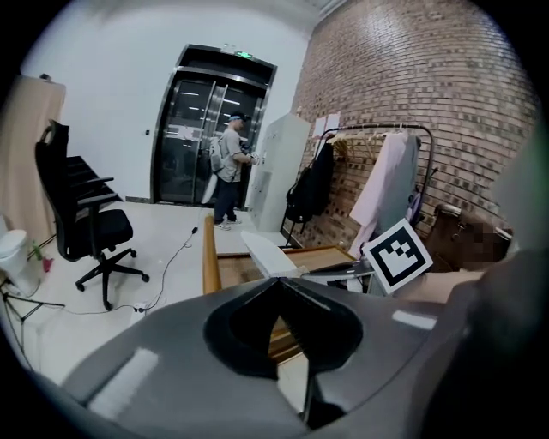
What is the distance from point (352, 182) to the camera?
1167 mm

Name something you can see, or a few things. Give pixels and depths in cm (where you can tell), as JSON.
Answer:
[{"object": "slipper", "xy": [268, 251]}, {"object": "clothes rack", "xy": [377, 172], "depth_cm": 53.7}, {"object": "person", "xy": [230, 167], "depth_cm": 153.3}]

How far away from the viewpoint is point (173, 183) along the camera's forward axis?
2188 millimetres

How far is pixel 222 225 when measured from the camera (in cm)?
189.7

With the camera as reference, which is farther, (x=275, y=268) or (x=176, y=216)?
(x=176, y=216)

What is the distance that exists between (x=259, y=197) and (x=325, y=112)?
1647 millimetres

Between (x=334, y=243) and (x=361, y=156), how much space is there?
3.088 ft

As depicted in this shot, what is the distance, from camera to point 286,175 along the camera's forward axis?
189.7cm

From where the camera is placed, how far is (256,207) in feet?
7.42

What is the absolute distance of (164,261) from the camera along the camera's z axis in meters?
1.05

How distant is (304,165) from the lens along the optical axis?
1.86 m

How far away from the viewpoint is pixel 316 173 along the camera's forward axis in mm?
1032

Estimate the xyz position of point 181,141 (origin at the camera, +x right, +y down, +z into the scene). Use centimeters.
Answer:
(-179.3, -144.7, 195.6)

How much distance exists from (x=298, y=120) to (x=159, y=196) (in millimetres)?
2942

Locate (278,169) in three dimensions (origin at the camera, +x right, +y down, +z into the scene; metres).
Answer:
(0.045, -0.696, 1.810)

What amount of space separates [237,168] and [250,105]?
175.5cm

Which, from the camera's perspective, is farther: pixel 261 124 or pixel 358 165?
pixel 261 124
